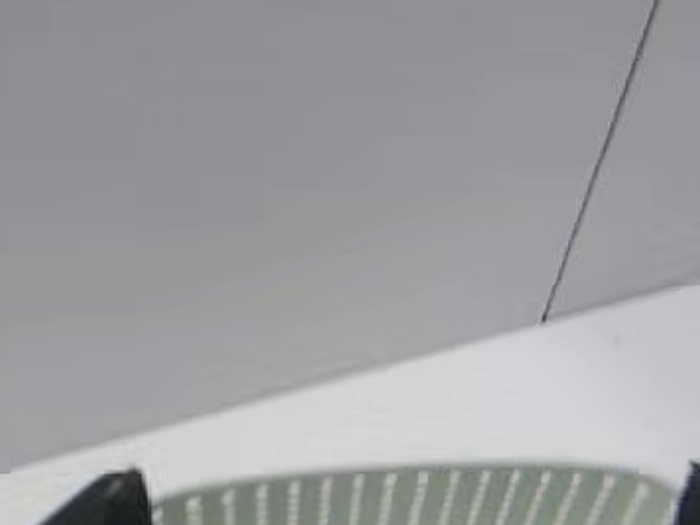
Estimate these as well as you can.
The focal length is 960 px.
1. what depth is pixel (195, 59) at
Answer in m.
Pixel (195, 59) has a depth from the camera of 0.351 meters.
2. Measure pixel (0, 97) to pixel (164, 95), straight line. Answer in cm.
The vector from pixel (0, 97) to pixel (164, 95) has a length of 5.6 centimeters.
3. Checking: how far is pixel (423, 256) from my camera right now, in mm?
Pixel (423, 256) lies at roughly 473 millimeters from the camera.
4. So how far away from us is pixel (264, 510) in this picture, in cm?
The camera is separated from pixel (264, 510) by 34.9 centimeters.
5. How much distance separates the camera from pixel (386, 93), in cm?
In this image, the depth of pixel (386, 93) is roughly 40.0 centimeters.
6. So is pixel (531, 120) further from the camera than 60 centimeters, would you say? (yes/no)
no
